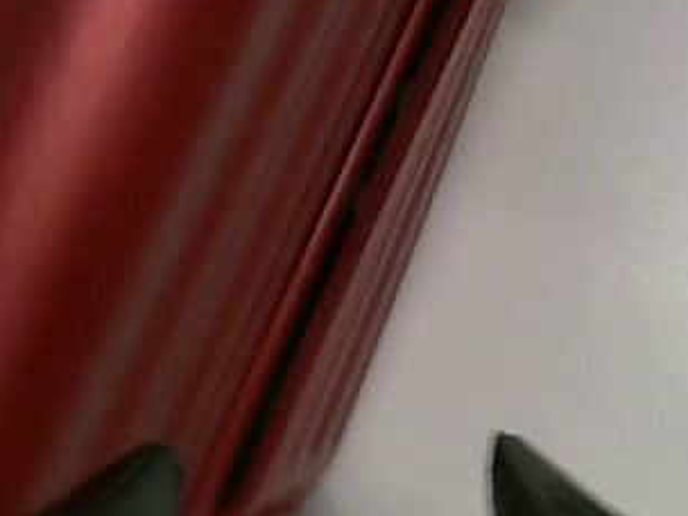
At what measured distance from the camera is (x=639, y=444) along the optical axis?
0.35m

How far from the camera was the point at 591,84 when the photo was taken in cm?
38.4

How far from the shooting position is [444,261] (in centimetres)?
39.1

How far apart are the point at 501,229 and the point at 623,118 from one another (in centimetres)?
6.8

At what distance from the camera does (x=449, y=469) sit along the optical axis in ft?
1.24

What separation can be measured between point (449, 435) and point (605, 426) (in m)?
0.07

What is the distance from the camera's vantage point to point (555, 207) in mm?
381

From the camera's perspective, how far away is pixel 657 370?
35.8 cm

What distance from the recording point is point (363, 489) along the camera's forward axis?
387mm

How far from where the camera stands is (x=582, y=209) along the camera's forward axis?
37.7 cm

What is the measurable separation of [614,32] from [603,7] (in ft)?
0.04

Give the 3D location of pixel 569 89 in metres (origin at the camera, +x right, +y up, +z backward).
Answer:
(0.096, 0.071, -0.386)

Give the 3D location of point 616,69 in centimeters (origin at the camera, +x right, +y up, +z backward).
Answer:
(11.5, 7.9, -38.2)

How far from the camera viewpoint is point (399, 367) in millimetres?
390

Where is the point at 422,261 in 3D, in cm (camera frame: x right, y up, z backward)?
(3.4, -0.2, -39.4)

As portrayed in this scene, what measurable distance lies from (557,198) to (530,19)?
8.0 centimetres
